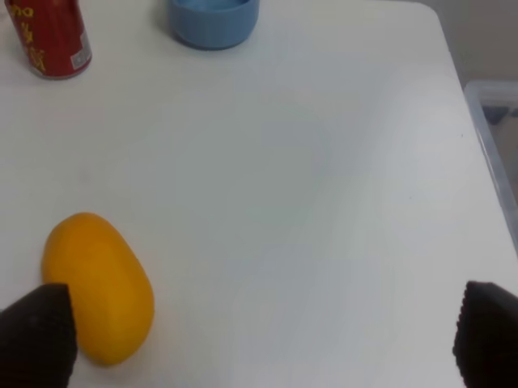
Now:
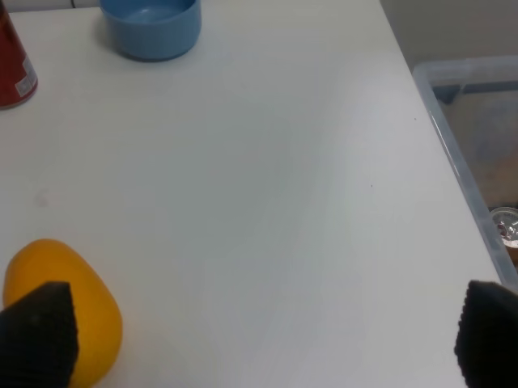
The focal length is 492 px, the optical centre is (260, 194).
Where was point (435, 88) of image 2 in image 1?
[484, 108]
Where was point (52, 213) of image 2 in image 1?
[95, 187]
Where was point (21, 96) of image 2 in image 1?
[74, 69]
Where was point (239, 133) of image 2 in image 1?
[284, 130]
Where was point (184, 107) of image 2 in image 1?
[231, 98]
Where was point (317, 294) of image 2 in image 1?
[347, 300]
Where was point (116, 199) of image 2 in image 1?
[157, 181]
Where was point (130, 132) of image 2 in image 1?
[177, 117]
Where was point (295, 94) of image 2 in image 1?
[343, 98]
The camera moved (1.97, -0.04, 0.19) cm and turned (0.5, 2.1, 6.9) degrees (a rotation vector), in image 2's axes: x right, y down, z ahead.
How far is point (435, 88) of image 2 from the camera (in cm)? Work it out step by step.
Match in image 1: (484, 108)
Lens distortion: small
Corrected for the turn = (484, 108) rotated by (-0.5, -2.1, -6.9) degrees = (451, 89)
Parallax in x = 451 − 435 = 16 px
Pixels from centre = 451 − 260 = 191 px
Depth = (focal length × move right − pixels from centre × move ahead) / parallax = (492 × 1.97 − 191 × 0.19) / 16 = (969.24 − 36.29) / 16 = 932.95 / 16 = 58.3 cm
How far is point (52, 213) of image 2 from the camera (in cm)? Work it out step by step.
Match in image 1: (95, 187)
Lens distortion: small
Corrected for the turn = (95, 187) rotated by (-0.5, -2.1, -6.9) degrees = (75, 212)
Parallax in x = 75 − 52 = 23 px
Pixels from centre = 75 − 260 = -185 px
Depth = (focal length × move right − pixels from centre × move ahead) / parallax = (492 × 1.97 − (-185) × 0.19) / 23 = (969.24 − (-35.15)) / 23 = 1004.39 / 23 = 43.7 cm
